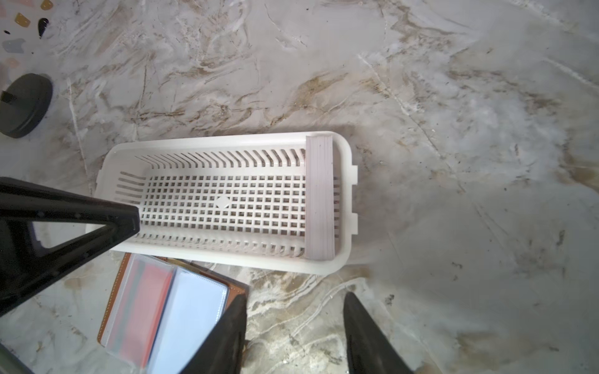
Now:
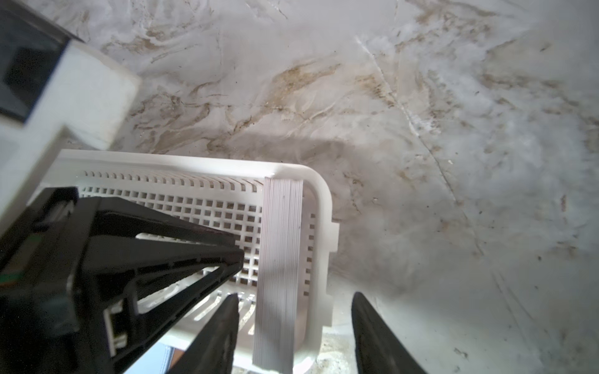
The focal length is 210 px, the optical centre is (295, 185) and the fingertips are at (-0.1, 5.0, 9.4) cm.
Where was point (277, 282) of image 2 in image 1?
[319, 198]
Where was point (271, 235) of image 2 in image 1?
[313, 169]
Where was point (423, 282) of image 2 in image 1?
[423, 217]
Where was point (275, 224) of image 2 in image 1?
[315, 163]
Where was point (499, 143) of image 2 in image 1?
[466, 114]
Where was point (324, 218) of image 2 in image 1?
[346, 164]
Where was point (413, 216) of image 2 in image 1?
[411, 170]
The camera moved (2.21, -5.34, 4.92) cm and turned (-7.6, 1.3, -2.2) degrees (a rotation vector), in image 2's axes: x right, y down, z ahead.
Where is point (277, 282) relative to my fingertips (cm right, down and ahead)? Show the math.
Same point in image 1: (319, 198)
Lens distortion: small
Corrected for the turn = (319, 198) rotated by (7.6, -1.3, 2.2) degrees = (314, 171)
Shift in y = 171 - 282 = -111 px
Pixels from centre = 171 - 185 = -14 px
Depth = (focal length × move down - pixels from centre × move ahead) / shift = (210 × (-5.34) - (-14) × 4.92) / (-111) = (-1121.4 - (-68.88)) / (-111) = -1052.52 / (-111) = 9.5 cm
Right of the camera ≈ -0.8 cm
Down from the camera ≈ 4.1 cm
Offset = (right, down, depth) - fingertips = (-0.8, 4.1, 9.5) - (-0.1, 5.0, 9.4) = (-0.7, -0.9, 0.1) cm
Between the fingers? yes
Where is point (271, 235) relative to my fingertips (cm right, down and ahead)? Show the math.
Same point in image 1: (313, 169)
Lens distortion: small
Corrected for the turn = (313, 169) rotated by (7.6, -1.3, 2.2) degrees = (310, 141)
Shift in y = 141 - 235 = -94 px
Pixels from centre = 141 - 185 = -44 px
Depth = (focal length × move down - pixels from centre × move ahead) / shift = (210 × (-5.34) - (-44) × 4.92) / (-94) = (-1121.4 - (-216.48)) / (-94) = -904.92 / (-94) = 9.6 cm
Right of the camera ≈ -1.1 cm
Down from the camera ≈ 2.1 cm
Offset = (right, down, depth) - fingertips = (-1.1, 2.1, 9.6) - (-0.1, 5.0, 9.4) = (-1.0, -2.9, 0.2) cm
Between the fingers? no
